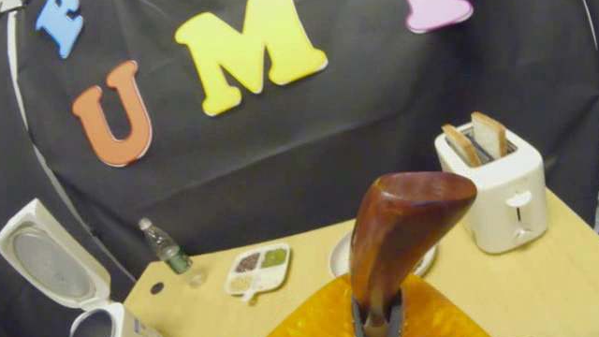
* **measured depth of point (474, 36):** 22.7 inches
* **point (399, 14) compared to point (542, 261), nearer:** point (542, 261)
* **point (300, 257) depth (from camera):** 25.1 inches
* **depth excess of point (252, 164) over point (547, 317):** 22.5 inches
